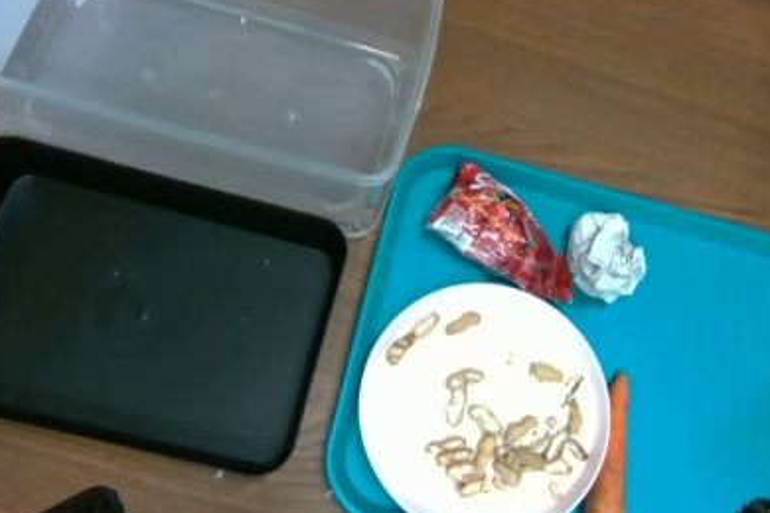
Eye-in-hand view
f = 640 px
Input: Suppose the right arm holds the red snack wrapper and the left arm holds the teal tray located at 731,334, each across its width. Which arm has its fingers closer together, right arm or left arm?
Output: right arm
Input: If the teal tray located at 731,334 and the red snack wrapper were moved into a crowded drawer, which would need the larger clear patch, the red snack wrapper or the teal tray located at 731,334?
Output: the teal tray
